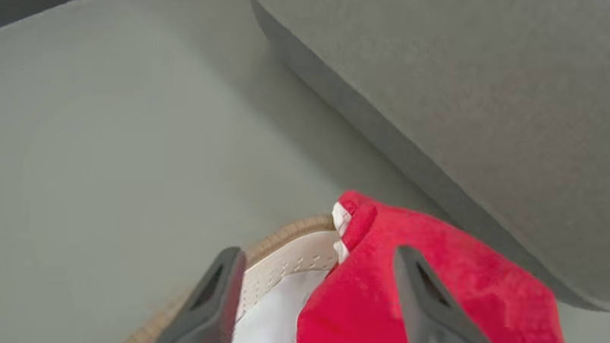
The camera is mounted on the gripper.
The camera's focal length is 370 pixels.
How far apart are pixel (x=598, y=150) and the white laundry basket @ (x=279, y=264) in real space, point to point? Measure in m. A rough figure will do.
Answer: roughly 0.24 m
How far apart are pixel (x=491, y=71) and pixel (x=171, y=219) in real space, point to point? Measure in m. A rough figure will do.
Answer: roughly 0.33 m
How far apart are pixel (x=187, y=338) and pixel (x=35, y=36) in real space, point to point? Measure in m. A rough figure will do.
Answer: roughly 0.55 m
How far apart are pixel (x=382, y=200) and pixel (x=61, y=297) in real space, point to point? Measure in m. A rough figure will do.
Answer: roughly 0.36 m
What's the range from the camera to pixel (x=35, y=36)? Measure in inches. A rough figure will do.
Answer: roughly 19 in
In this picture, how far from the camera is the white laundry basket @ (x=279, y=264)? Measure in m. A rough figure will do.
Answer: roughly 0.28 m
